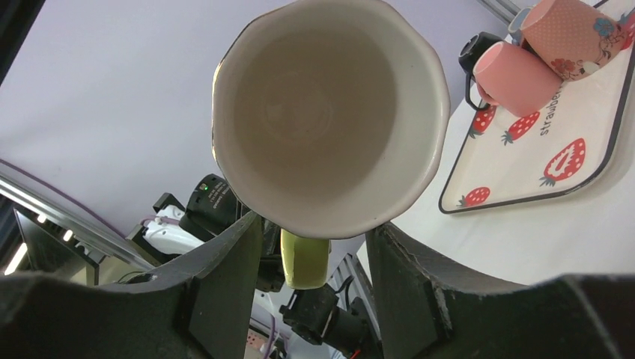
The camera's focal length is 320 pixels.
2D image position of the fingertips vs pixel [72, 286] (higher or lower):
higher
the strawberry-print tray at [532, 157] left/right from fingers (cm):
right 29.7
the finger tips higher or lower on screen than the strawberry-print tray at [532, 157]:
lower
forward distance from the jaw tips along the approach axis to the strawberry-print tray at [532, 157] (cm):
21.9
